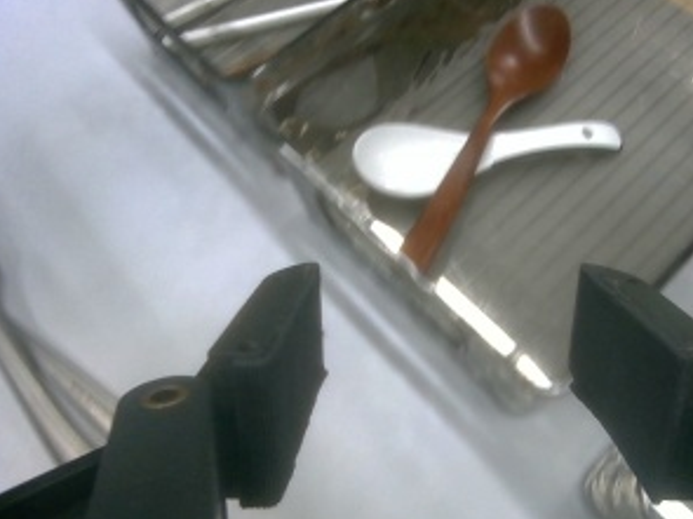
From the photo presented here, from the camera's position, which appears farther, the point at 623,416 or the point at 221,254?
the point at 221,254

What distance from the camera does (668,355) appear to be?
0.066 metres

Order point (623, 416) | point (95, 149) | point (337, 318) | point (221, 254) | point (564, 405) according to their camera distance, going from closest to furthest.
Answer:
1. point (623, 416)
2. point (564, 405)
3. point (337, 318)
4. point (221, 254)
5. point (95, 149)

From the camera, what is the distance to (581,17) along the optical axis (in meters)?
0.285

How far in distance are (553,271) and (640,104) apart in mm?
109

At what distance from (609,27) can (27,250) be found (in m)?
0.348

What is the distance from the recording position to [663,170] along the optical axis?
24.0cm

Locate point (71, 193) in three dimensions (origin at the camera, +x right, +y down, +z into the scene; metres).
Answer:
(-0.153, -0.037, 0.304)

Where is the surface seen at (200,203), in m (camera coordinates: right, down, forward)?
(-0.077, -0.030, 0.286)

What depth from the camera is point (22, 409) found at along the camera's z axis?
0.258 meters

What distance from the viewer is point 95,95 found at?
331 millimetres

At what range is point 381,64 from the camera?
0.823ft

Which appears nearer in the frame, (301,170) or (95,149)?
(301,170)

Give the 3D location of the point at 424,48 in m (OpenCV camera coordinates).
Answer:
(0.042, -0.112, 0.269)

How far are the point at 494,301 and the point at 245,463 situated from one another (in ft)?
0.588

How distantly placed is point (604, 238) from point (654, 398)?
184 mm

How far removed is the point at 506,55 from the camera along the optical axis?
26.0 centimetres

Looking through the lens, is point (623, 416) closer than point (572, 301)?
Yes

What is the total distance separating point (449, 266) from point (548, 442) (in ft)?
0.293

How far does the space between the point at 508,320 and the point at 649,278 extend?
0.225ft

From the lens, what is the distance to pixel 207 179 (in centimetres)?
29.1

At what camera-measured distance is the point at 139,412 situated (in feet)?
0.216

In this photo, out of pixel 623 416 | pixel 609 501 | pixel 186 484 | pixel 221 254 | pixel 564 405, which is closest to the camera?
pixel 186 484
